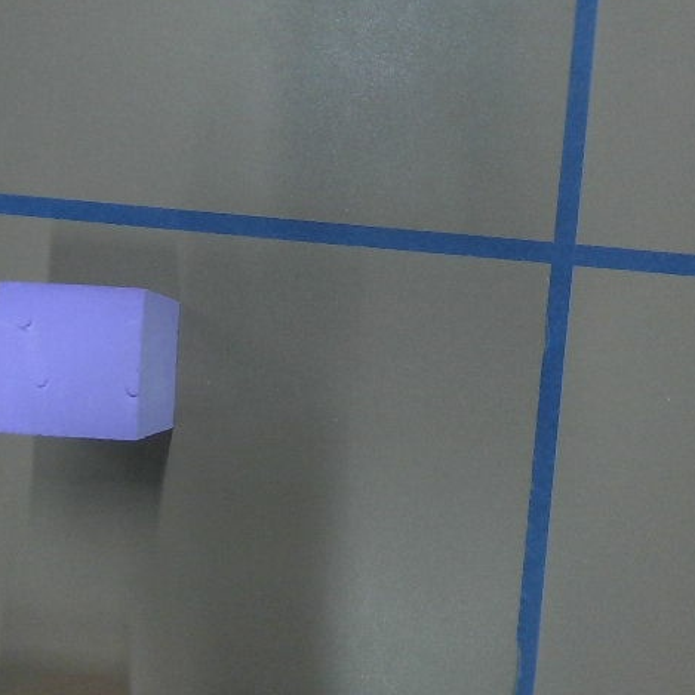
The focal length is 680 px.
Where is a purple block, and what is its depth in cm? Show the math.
Location: (83, 357)
Edge pixels: (78, 435), (86, 286)
Span in the image = √((86 − 78)² + (435 − 286)²) = 149 px
Physical span ≈ 5.9 cm
Distance = focal length × physical span / span in the image = 680 × 5.9 / 149 = 26.9 cm
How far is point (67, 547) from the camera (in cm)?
33.0
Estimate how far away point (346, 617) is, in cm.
32.3
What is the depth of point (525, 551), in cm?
32.0
